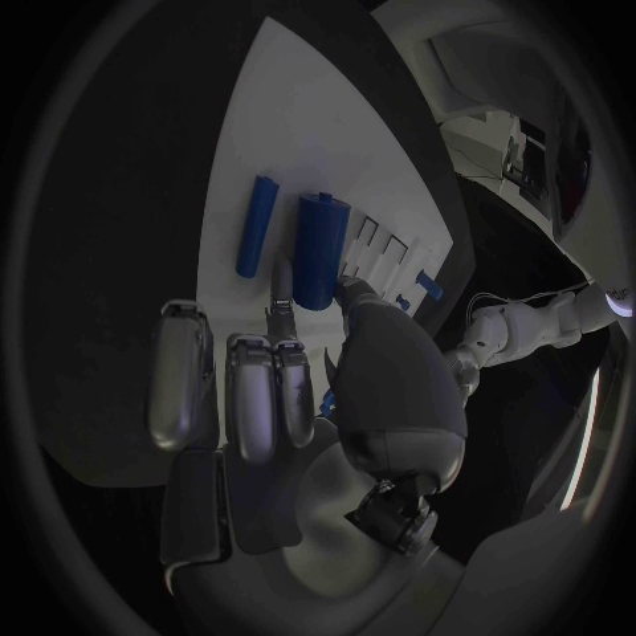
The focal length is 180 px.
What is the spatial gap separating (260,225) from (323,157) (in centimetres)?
6.1

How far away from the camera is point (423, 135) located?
13.0cm

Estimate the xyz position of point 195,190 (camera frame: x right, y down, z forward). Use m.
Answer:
(-0.070, -0.061, 0.082)

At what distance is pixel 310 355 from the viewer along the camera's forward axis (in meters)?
0.206

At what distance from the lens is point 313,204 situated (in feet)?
0.325

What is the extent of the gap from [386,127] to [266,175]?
4.25 inches

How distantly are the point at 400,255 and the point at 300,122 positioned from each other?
0.145 meters

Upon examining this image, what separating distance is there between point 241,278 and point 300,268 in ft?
0.148

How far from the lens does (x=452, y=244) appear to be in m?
0.291

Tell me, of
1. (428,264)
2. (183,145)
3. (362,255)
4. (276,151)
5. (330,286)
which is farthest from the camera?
(428,264)

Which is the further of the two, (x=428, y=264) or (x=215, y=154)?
(x=428, y=264)

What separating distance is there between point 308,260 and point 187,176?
0.286 feet

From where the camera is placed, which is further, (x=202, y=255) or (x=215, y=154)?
(x=202, y=255)

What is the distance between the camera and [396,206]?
0.532 feet

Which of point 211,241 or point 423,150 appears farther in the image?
point 423,150

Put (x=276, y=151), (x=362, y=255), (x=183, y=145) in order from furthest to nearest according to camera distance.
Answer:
(x=362, y=255)
(x=276, y=151)
(x=183, y=145)

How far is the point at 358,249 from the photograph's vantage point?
154 mm

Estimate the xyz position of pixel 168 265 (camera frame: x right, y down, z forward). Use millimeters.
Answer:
(-97, -28, 94)

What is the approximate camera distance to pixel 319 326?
20.4 centimetres

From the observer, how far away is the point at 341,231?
0.356 ft

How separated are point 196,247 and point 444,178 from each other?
0.293 m

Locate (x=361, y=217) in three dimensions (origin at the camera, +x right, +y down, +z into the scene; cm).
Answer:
(4.3, -7.2, 14.9)

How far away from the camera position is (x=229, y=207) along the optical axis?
0.096 m
